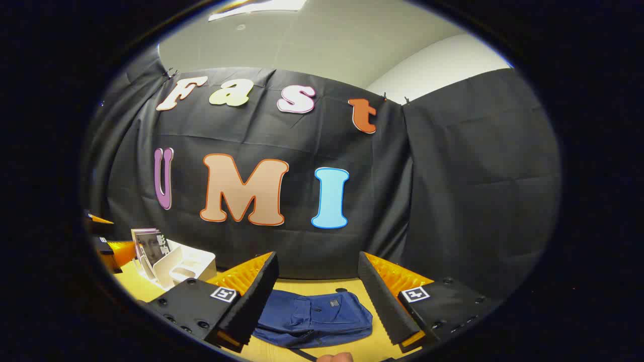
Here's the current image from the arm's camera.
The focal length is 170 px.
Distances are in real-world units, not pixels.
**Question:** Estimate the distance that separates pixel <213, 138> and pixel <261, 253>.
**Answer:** 62.0 cm

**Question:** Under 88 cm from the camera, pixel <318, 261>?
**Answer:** yes

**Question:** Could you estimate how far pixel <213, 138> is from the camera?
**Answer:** 56.3 cm

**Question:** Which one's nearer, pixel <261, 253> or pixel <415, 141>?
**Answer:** pixel <261, 253>

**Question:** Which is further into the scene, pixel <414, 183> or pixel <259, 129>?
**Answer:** pixel <414, 183>

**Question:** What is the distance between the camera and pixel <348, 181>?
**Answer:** 73.9 cm

